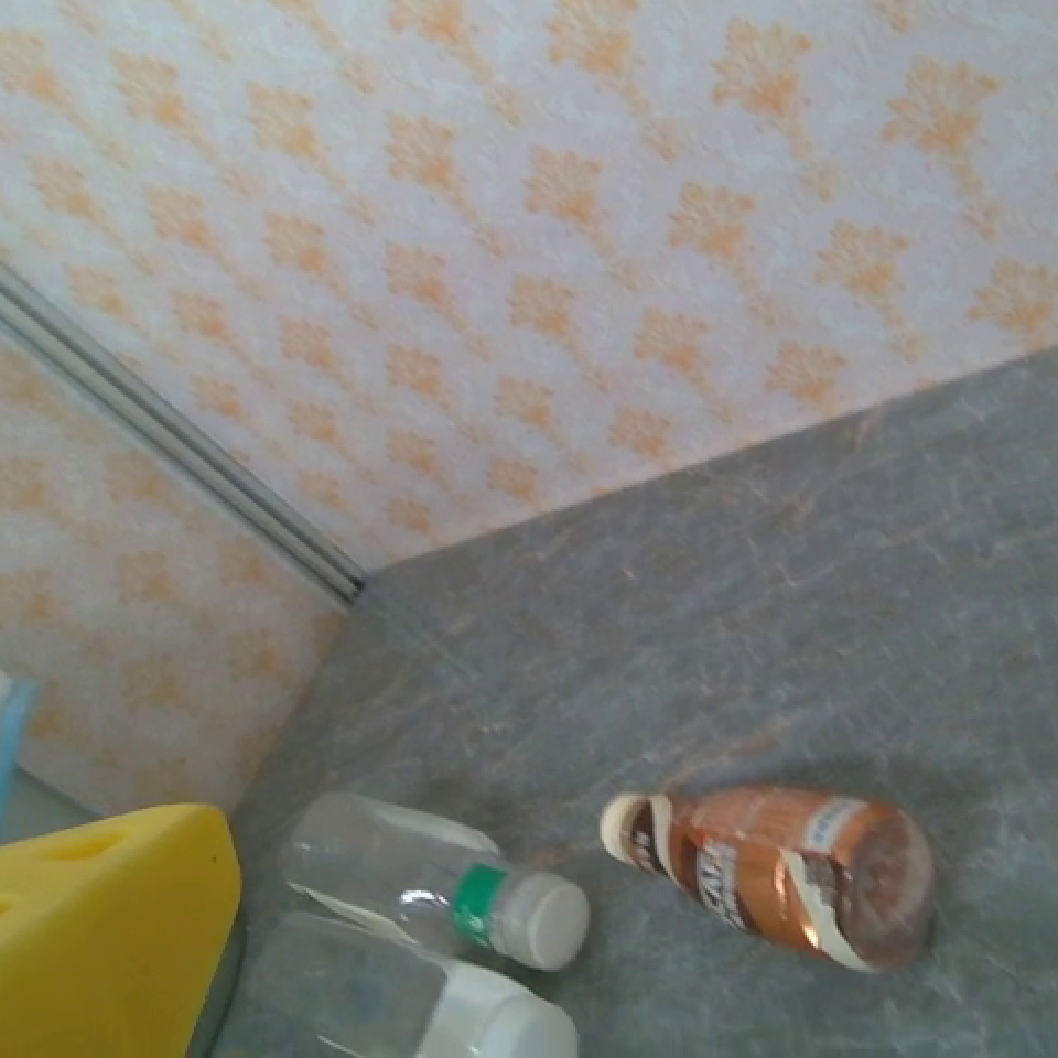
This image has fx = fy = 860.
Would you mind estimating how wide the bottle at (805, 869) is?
roughly 5.5 centimeters

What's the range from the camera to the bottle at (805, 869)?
roughly 30.9 centimeters

